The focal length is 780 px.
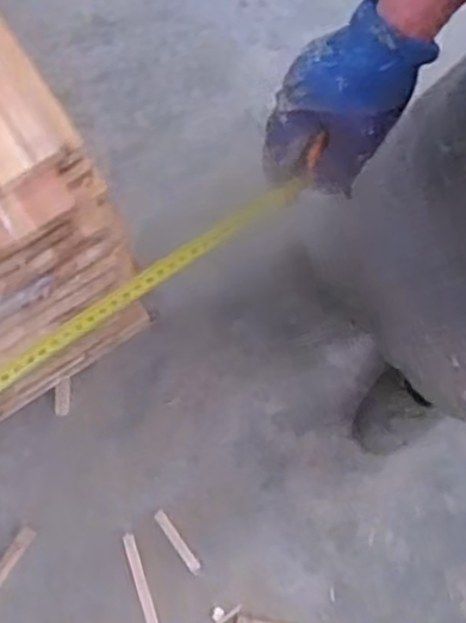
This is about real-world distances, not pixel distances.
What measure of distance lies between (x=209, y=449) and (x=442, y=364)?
0.542 m

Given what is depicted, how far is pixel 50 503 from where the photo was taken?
124.7 centimetres

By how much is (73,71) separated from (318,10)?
0.448 meters

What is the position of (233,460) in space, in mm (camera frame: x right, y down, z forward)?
(0, 245, 1270)

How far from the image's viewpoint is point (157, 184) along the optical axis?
132.5cm

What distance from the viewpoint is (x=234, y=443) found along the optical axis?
4.183 feet

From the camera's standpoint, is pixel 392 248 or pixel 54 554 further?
pixel 54 554

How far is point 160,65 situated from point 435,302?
0.842 m

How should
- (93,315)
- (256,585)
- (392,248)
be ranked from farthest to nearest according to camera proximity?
1. (256,585)
2. (392,248)
3. (93,315)

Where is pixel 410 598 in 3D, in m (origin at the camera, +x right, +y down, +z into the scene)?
(0.279, 0.451, 1.203)

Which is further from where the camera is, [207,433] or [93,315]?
[207,433]

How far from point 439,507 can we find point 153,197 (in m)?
0.692

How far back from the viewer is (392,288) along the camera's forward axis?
0.842 metres

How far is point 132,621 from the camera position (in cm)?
121.5

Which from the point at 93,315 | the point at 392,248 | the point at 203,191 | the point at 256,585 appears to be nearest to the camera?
the point at 93,315

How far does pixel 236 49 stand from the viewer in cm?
139.4

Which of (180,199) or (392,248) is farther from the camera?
(180,199)

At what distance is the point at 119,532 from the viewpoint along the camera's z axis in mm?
1249

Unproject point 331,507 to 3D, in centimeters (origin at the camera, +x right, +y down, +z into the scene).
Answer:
(15.9, 31.5, 123.5)

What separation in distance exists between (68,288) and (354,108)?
38.7 cm

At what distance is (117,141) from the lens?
1.349 m

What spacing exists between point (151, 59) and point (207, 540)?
0.836 metres

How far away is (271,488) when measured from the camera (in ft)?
4.113
